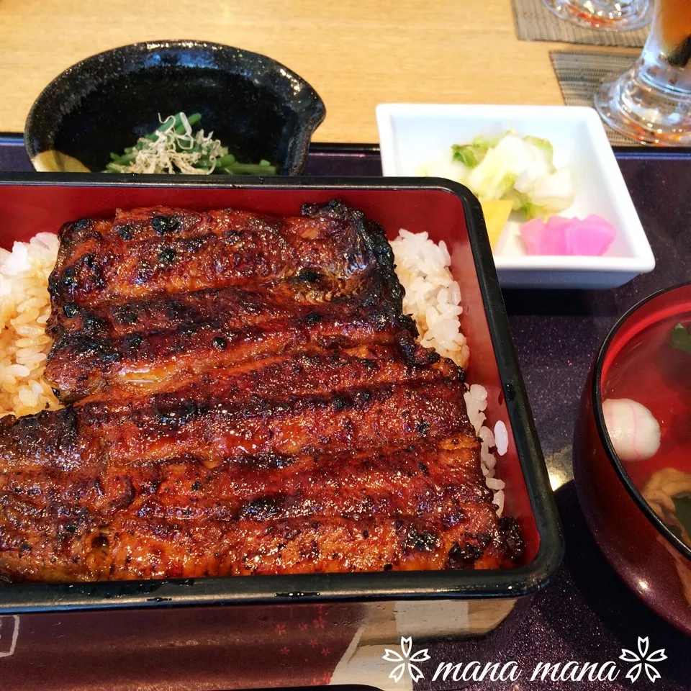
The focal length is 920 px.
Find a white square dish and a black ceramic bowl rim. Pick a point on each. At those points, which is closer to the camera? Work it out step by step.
White square dish: at (571, 151), depth ≈ 38.9 cm
Black ceramic bowl rim: at (285, 91), depth ≈ 35.3 cm
Compare the depths: 35.3 < 38.9
Closer to the camera: black ceramic bowl rim
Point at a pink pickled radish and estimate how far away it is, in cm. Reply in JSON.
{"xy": [568, 235], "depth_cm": 34.9}
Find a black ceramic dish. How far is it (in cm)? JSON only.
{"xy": [171, 88], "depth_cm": 36.8}
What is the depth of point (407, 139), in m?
0.384
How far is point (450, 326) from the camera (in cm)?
30.4
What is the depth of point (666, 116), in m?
0.423
